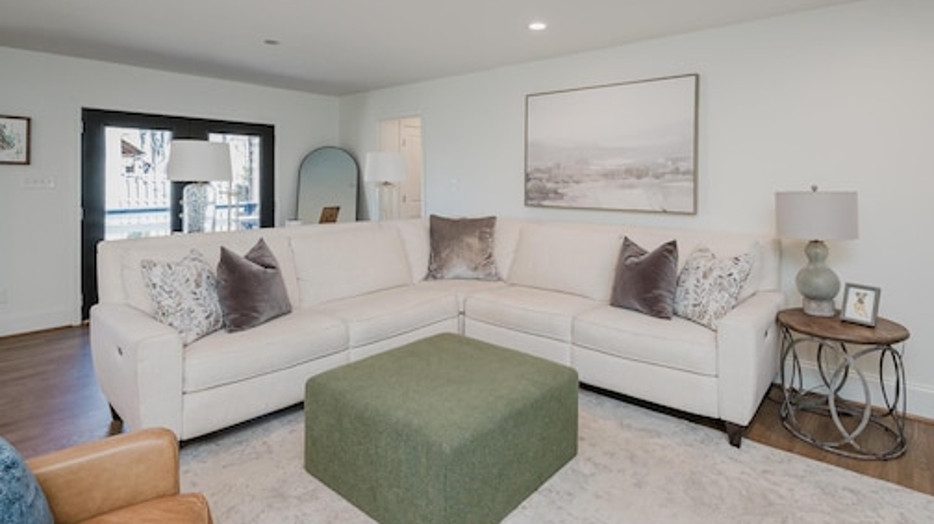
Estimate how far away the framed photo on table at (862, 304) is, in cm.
265.4
